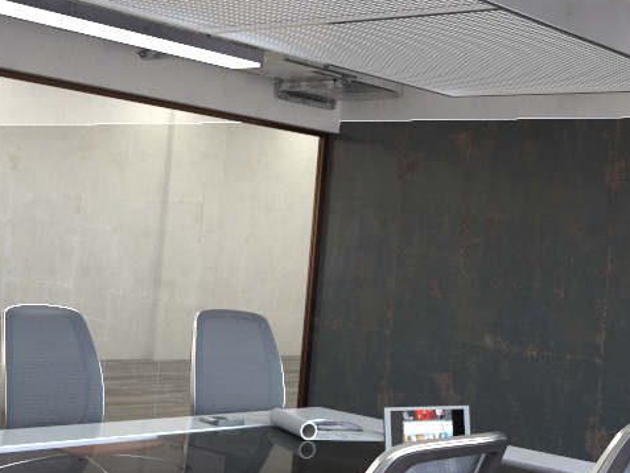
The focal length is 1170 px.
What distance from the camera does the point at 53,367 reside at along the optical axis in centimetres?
475

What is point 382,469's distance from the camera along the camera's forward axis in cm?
215

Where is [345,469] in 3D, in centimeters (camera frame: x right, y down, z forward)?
(10, 80, 404)

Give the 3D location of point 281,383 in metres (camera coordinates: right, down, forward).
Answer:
(-0.16, 0.69, 5.57)

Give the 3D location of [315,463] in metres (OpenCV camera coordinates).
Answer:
(0.00, 0.79, 4.12)

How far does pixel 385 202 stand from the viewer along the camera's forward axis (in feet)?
30.2

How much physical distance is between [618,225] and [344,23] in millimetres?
4287

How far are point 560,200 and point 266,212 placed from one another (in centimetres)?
232

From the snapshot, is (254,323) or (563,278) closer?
(254,323)

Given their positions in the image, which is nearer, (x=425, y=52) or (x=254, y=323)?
(x=425, y=52)

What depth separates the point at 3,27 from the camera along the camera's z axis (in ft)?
23.5

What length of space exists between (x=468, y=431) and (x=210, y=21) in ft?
5.93

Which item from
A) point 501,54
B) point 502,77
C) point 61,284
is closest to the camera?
point 501,54

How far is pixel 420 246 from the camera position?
29.4 ft

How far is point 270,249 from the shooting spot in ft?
30.2

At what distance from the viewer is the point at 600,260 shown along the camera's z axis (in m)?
7.95

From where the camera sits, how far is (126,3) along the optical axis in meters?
4.19

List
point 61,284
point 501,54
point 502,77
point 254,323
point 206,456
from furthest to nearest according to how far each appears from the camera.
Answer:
1. point 61,284
2. point 254,323
3. point 502,77
4. point 501,54
5. point 206,456

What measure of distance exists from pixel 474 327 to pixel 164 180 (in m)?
2.49

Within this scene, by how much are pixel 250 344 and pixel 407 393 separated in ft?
11.9

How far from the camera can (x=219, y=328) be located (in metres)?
5.48

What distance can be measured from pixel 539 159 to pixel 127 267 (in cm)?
300

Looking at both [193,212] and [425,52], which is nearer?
[425,52]
